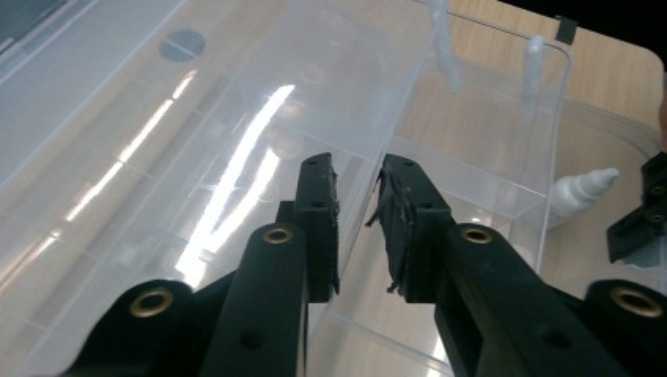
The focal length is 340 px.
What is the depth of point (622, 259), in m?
0.22
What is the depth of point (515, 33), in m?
0.41
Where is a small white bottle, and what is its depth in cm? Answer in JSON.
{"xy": [581, 192], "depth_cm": 24.9}
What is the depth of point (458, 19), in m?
0.42
